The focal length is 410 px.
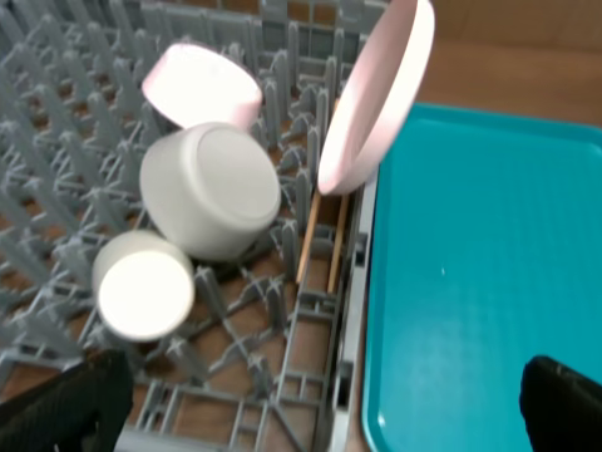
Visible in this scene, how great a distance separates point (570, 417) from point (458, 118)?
1.564 ft

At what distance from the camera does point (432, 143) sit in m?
0.480

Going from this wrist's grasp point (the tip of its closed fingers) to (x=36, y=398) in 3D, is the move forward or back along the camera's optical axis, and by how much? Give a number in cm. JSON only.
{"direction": "back", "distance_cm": 2.4}

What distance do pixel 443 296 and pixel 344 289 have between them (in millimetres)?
98

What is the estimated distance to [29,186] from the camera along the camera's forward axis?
1.095 ft

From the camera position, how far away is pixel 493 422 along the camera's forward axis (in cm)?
31.6

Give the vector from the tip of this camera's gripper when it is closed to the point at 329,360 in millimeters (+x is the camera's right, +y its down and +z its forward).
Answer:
(18, 76, 237)

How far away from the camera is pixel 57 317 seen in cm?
33.8

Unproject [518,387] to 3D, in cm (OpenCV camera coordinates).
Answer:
(18.5, 13.7, 33.1)

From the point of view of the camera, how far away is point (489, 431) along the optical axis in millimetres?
313

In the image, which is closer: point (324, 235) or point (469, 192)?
point (324, 235)

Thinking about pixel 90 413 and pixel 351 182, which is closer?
pixel 90 413

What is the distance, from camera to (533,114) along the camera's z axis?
0.516 metres

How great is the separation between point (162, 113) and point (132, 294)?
7.26 inches

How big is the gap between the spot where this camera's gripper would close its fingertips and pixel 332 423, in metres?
0.161

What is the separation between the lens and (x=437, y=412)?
1.054 feet

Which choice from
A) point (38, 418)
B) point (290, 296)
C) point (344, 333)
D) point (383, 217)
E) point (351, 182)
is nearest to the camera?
point (38, 418)

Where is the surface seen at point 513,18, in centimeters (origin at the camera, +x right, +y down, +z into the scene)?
(31.0, -30.2, 56.9)

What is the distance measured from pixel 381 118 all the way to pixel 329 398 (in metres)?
0.197

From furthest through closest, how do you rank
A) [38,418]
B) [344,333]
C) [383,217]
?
[383,217] → [344,333] → [38,418]

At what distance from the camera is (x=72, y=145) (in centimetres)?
36.5

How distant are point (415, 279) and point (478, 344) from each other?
0.079m

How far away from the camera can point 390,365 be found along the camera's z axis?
1.119 feet

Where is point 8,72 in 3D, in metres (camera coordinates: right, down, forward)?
(-0.353, -0.186, 0.515)

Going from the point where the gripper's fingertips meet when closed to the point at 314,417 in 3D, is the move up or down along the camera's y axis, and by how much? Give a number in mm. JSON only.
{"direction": "down", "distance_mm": 116}

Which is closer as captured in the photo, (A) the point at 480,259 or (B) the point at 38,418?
(B) the point at 38,418

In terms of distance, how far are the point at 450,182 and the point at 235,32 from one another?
0.324 m
